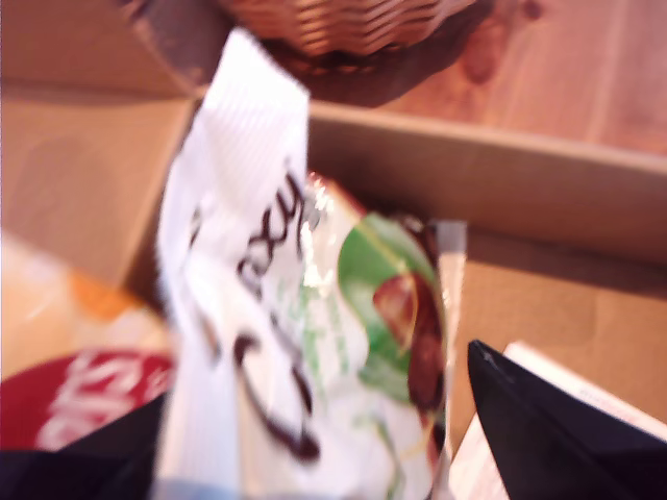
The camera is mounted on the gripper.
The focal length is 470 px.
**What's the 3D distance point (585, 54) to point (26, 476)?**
From point (585, 54) to point (26, 476) it is 0.275 m.

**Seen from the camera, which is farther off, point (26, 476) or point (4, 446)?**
Looking at point (26, 476) and point (4, 446), the one further back is point (4, 446).

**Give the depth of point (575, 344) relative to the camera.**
Looking through the camera, point (575, 344) is about 0.194 m away.

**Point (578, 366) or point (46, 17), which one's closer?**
Of point (46, 17) and point (578, 366), the one in front from the camera's view is point (46, 17).

